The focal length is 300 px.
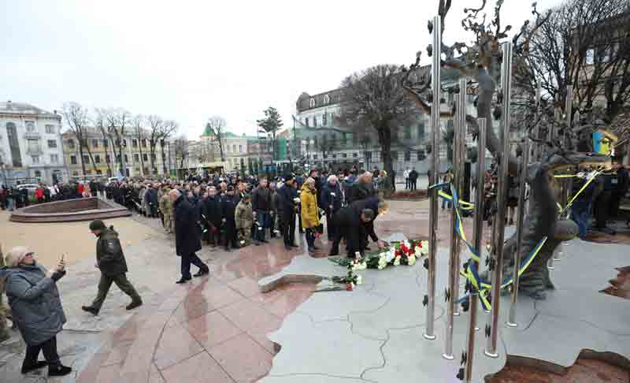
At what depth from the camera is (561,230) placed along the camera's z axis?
3934mm

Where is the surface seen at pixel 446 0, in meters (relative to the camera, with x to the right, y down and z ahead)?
(1.17, -1.71, 2.66)

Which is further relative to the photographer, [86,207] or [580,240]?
[86,207]

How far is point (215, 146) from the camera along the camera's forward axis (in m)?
78.1

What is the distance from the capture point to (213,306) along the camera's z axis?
5176 mm

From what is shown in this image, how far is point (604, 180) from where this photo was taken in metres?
8.36

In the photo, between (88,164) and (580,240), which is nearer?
(580,240)

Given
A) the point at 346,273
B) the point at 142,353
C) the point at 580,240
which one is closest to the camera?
the point at 142,353

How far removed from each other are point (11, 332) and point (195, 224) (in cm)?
327

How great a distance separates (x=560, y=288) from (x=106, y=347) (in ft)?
22.7

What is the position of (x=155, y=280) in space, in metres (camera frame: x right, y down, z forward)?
(-3.65, 2.05, 6.80)

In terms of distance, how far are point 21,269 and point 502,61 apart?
562 cm

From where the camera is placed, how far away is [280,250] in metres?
8.12

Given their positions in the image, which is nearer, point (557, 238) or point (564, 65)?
point (557, 238)

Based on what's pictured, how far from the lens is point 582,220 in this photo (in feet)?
25.5

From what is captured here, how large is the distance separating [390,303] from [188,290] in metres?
3.97

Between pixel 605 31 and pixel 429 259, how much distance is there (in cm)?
1527

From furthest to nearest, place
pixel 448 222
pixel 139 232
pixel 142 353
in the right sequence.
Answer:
1. pixel 139 232
2. pixel 448 222
3. pixel 142 353

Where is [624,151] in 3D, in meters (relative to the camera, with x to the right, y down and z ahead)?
(9.45, -1.22, 9.09)

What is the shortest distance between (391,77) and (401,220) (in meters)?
12.0

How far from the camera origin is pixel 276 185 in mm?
10805

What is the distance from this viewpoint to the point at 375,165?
46.7 m

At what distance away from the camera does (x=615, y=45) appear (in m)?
12.6
